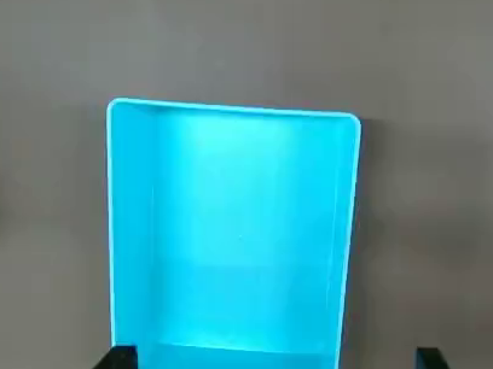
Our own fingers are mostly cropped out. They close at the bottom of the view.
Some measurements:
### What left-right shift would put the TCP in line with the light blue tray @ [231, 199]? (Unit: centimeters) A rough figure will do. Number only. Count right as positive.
-9

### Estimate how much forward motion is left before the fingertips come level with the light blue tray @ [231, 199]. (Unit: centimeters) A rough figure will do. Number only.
41

